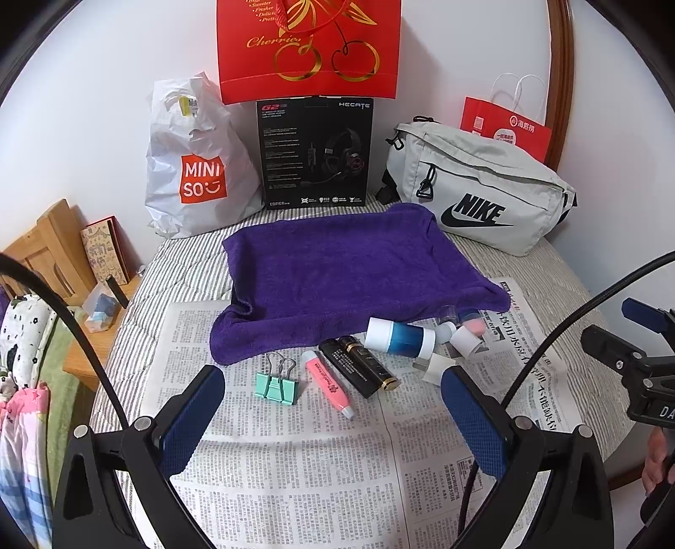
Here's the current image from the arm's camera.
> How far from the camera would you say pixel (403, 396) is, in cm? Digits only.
24.8
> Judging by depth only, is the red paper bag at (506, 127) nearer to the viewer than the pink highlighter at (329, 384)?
Nope.
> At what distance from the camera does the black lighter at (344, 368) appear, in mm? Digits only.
264
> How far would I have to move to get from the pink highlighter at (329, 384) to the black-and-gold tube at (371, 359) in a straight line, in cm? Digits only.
5.3
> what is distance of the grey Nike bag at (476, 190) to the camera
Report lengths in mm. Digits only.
388
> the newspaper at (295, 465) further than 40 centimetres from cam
Nope.
